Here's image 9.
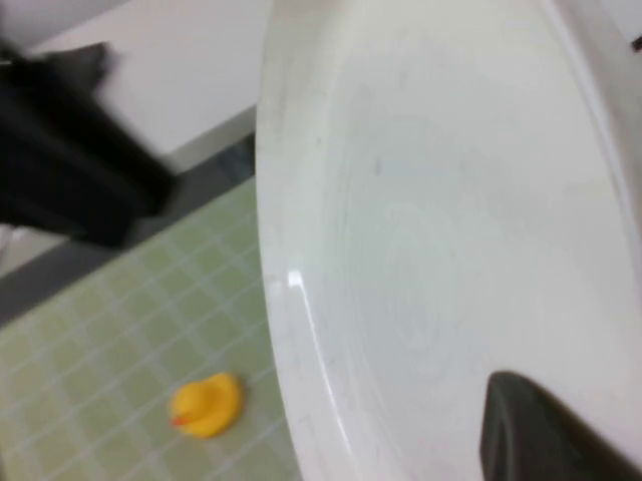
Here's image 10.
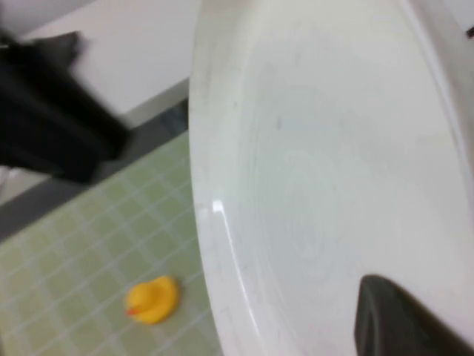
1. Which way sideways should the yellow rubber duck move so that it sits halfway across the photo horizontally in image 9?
right
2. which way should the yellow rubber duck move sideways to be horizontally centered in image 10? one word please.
right
